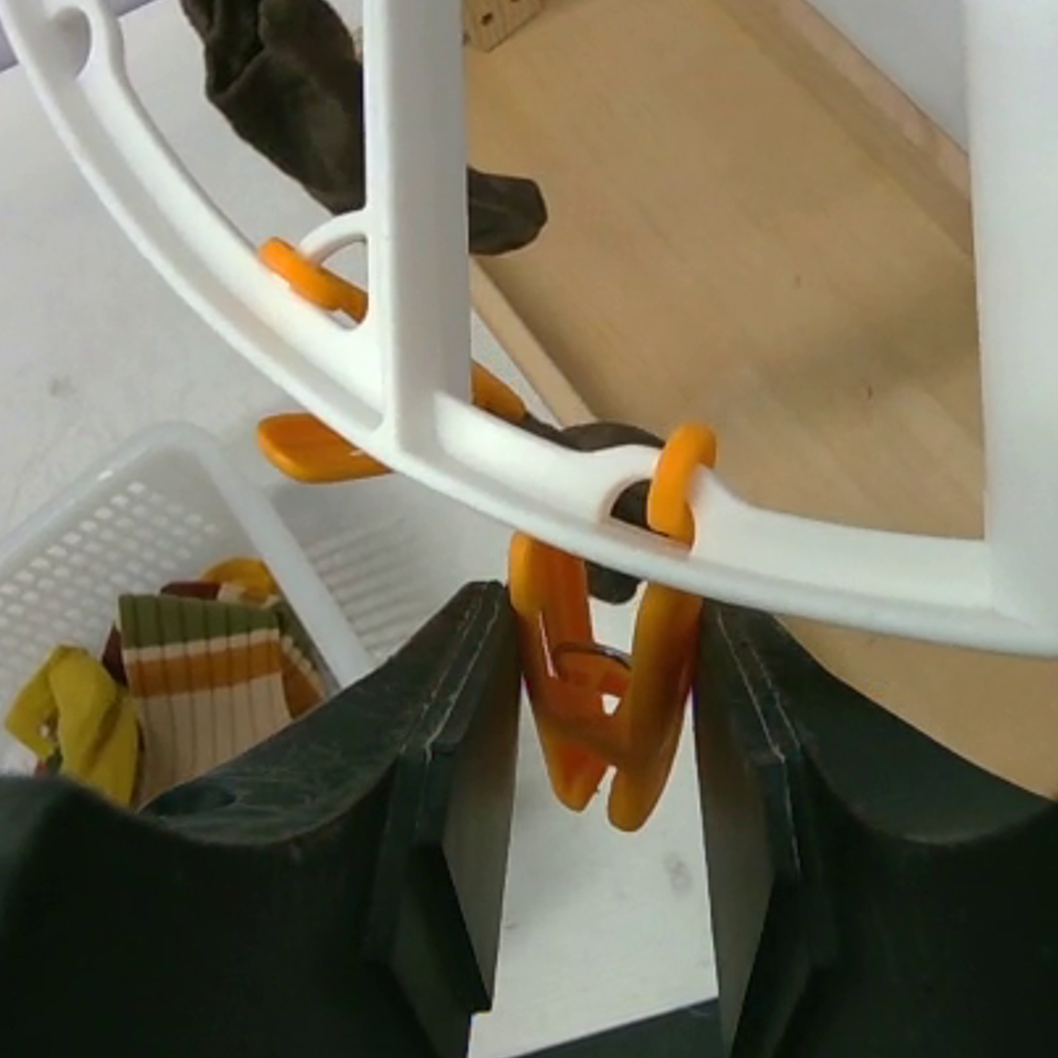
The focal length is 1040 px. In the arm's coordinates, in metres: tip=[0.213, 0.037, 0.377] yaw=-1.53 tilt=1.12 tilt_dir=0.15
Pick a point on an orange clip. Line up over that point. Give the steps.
Orange clip: pixel (572, 672)
Where the gripper would land: (590, 595)
Gap right in the picture ≈ 0.000 m
Gap up in the picture ≈ -0.011 m
Picture right, in the arm's axes = (cos(yaw), sin(yaw)) = (cos(-1.53), sin(-1.53)) = (0.041, -0.999)
Picture up, in the arm's axes = (-sin(yaw), cos(yaw)) = (0.999, 0.041)
Move = gap right × picture right + gap up × picture up = 0.000 × (0.041, -0.999) + (-0.011) × (0.999, 0.041) = (-0.011, 0.000) m
Goal = tip + move = (0.213, 0.037) + (-0.011, 0.000) = (0.202, 0.037) m
Distance to move = √((-0.011)² + 0.000²) = 0.011 m
Lined up to begin with (within 0.02 m)? 0.011 < 0.02, so yes
